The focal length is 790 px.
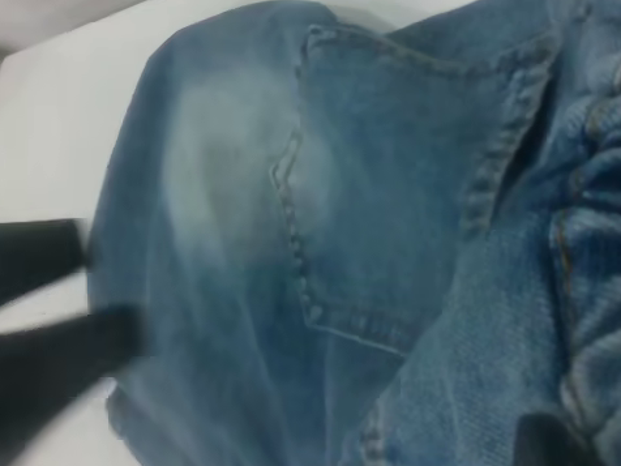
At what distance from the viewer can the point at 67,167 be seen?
685 mm

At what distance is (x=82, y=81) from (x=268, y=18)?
358 mm

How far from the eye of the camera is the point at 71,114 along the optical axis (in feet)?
2.258

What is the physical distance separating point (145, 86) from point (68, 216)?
10.53 inches

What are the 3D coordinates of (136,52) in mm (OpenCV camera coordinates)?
(-127, -132, 588)

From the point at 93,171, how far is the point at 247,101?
30.4 centimetres

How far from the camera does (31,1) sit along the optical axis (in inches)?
30.48

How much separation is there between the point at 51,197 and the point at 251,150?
0.405 m

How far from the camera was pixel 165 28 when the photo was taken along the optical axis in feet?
1.813

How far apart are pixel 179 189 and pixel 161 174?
23 millimetres

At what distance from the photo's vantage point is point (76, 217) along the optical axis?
2.153 ft

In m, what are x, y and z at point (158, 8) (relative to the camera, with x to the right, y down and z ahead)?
(-0.106, -0.157, 0.564)

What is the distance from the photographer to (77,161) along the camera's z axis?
66.5cm

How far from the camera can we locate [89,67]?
26.12 inches

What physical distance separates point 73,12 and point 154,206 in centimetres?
43.5

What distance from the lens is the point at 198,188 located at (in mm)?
391

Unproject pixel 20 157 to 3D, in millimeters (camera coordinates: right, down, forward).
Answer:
(-287, -75, 795)

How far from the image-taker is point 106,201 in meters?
0.471
